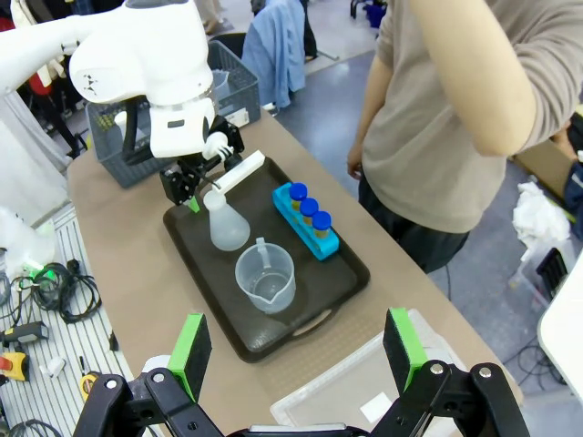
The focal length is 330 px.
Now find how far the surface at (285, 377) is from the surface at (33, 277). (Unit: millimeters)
797 millimeters
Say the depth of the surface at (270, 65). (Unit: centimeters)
181.0 centimeters
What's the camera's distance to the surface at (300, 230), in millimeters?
672 millimeters
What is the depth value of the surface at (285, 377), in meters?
0.547 meters
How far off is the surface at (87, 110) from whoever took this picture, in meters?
0.786 meters
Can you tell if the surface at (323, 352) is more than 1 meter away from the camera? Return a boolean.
False
